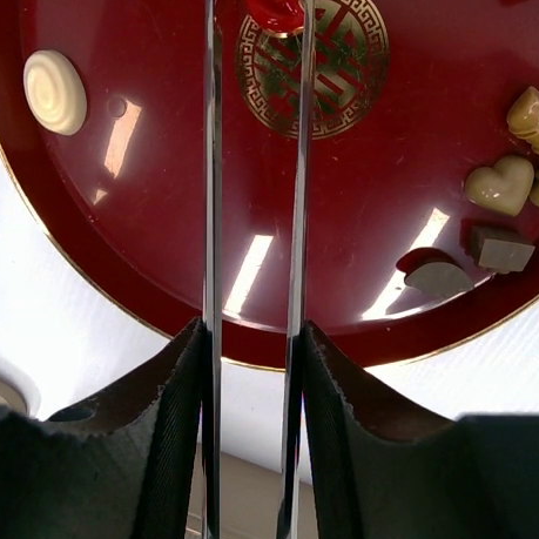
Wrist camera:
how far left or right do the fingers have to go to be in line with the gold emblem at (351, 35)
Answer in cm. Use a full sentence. Measured sideways from the fingers, the position of the gold emblem at (351, 35) is 4.2 cm to the right.
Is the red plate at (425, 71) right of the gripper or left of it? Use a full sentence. To grasp the red plate at (425, 71), the jaws have to slide right.
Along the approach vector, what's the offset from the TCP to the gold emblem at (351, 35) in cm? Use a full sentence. The forward distance from the fingertips along the gripper's axis to the gold emblem at (351, 35) is 12.8 cm.
